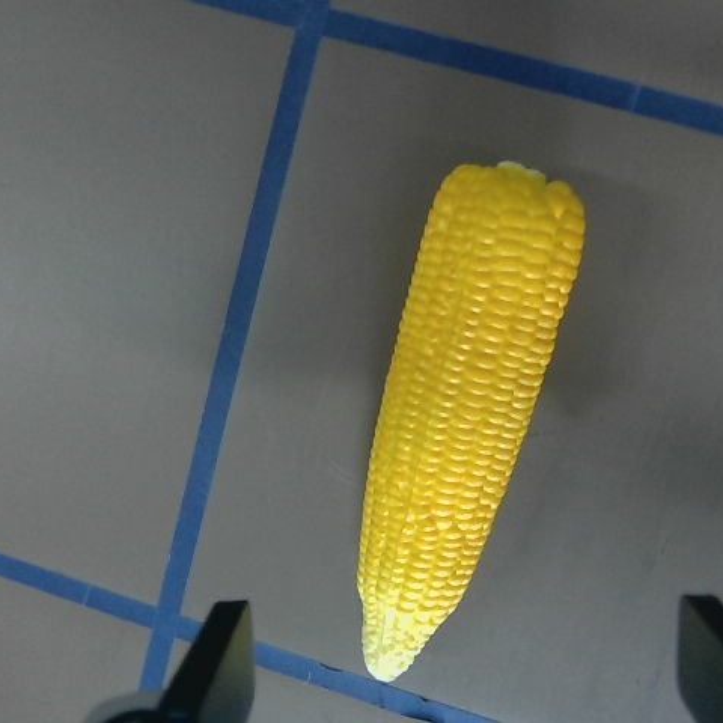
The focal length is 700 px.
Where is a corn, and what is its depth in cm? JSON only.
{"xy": [499, 256], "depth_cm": 20.4}
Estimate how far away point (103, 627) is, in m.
0.285
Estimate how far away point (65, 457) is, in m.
0.278
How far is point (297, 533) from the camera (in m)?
0.270
